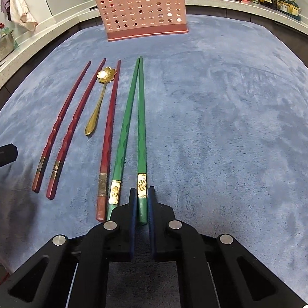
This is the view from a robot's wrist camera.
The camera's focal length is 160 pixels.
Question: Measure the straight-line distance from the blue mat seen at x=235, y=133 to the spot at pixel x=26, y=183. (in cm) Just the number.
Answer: 22.6

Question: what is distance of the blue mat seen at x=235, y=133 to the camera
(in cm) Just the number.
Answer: 14.1

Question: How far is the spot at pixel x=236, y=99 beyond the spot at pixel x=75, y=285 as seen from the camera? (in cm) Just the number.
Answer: 12.6

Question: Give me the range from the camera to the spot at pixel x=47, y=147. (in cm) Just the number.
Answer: 16.1

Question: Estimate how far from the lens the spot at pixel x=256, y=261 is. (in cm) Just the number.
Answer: 4.8

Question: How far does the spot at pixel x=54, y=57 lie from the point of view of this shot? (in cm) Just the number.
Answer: 32.7

